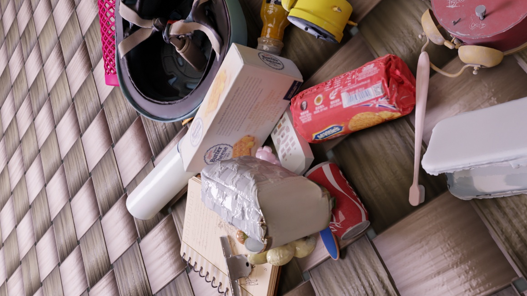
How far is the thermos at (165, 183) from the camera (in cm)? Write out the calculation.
Opposite edges: (183, 139), (126, 200)
Physical size across the line of sight ≈ 15.7 cm
Size in the image = sqrt((183 - 126)^2 + (200 - 139)^2) = 83 px
Focal length ≈ 420 px
Distance = focal length * physical size / size in the image = 420 * 15.7 / 83 = 79.4 cm
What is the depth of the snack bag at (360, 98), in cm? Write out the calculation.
Opposite edges: (293, 122), (415, 78)
Physical size across the line of sight ≈ 16.8 cm
Size in the image = sqrt((415 - 293)^2 + (122 - 78)^2) = 130 px
Distance = focal length * physical size / size in the image = 420 * 16.8 / 130 = 54.3 cm
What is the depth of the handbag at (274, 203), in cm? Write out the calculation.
Opposite edges: (201, 198), (332, 199)
Physical size across the line of sight ≈ 17.2 cm
Size in the image = sqrt((332 - 201)^2 + (199 - 198)^2) = 131 px
Distance = focal length * physical size / size in the image = 420 * 17.2 / 131 = 55.1 cm
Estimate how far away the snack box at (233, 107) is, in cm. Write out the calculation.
Opposite edges: (261, 51), (196, 172)
Physical size across the line of sight ≈ 20.8 cm
Size in the image = sqrt((261 - 196)^2 + (172 - 51)^2) = 137 px
Distance = focal length * physical size / size in the image = 420 * 20.8 / 137 = 63.8 cm
